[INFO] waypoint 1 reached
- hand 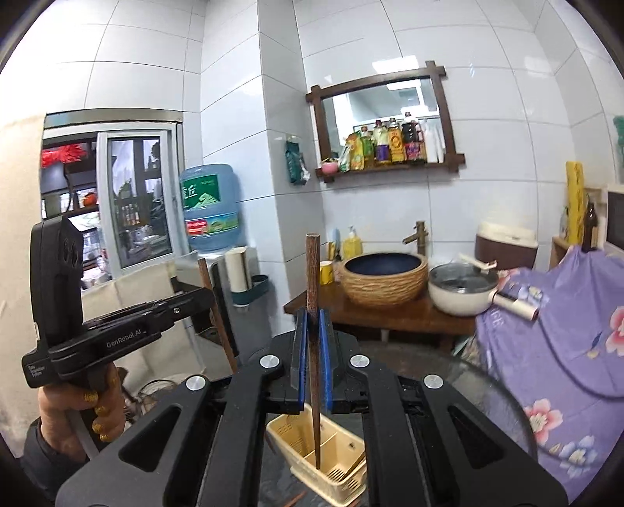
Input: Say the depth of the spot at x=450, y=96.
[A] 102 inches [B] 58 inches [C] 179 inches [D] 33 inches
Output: D
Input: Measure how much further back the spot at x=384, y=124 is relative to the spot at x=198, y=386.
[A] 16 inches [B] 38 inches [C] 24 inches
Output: B
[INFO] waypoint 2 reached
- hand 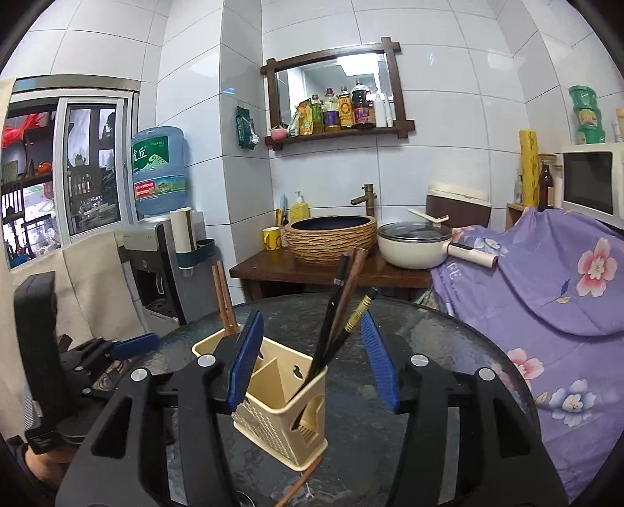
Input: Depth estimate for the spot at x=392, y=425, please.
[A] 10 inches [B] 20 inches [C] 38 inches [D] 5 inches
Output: A
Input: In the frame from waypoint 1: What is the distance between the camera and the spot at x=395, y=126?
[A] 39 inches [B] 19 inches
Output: A
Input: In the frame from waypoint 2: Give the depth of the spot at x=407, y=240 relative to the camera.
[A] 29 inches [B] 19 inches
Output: A
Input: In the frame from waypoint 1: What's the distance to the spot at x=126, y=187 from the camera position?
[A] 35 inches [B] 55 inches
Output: A
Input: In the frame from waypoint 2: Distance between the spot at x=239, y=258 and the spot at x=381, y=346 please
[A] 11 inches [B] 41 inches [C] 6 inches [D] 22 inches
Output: B
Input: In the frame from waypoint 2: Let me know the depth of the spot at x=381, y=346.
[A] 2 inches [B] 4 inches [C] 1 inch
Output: B
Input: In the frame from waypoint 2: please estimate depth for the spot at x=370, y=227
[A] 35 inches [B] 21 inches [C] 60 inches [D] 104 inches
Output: A
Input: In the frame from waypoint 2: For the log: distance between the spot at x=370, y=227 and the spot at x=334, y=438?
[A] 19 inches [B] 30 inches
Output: B
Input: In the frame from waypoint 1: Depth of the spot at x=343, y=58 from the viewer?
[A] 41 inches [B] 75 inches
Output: A
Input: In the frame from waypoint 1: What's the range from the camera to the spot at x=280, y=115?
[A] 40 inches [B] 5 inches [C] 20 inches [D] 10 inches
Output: A
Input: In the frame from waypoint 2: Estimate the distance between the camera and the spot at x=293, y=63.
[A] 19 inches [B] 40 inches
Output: B
